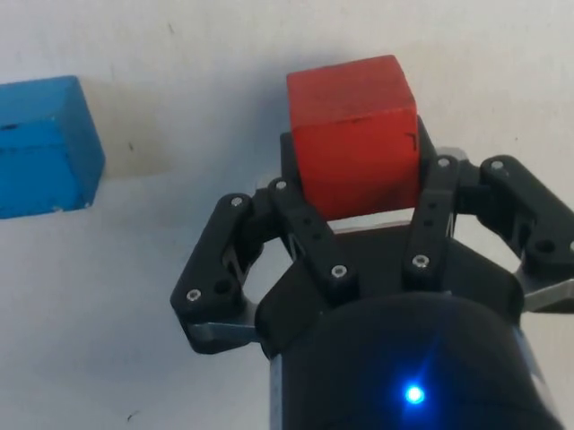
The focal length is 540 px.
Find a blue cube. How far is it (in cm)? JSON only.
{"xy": [40, 148], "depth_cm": 24.3}
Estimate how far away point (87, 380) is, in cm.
41.5
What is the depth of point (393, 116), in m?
0.184
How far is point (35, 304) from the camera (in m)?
0.365
